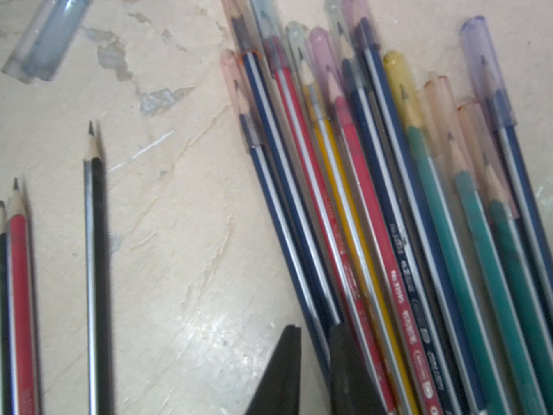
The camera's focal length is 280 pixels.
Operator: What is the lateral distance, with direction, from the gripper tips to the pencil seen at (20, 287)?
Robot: left: 13.4 cm
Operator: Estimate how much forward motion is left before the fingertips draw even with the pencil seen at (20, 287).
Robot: 3.0 cm
